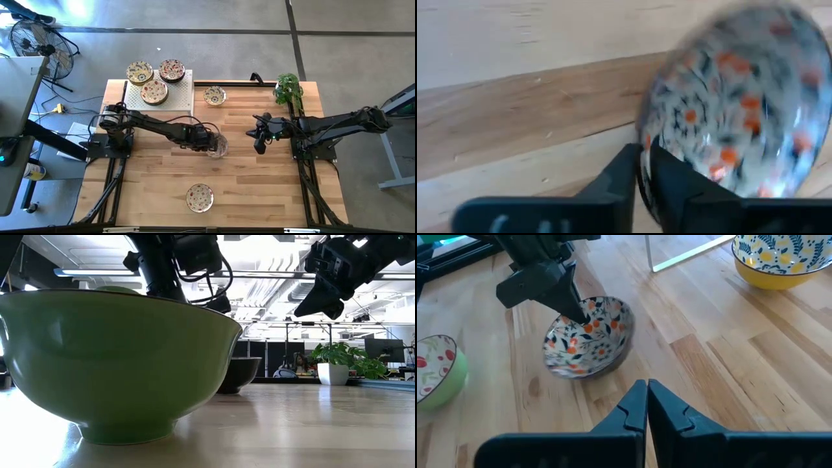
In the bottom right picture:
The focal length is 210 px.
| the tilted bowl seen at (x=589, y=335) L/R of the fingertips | Left |
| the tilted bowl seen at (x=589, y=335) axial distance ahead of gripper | 19 cm |
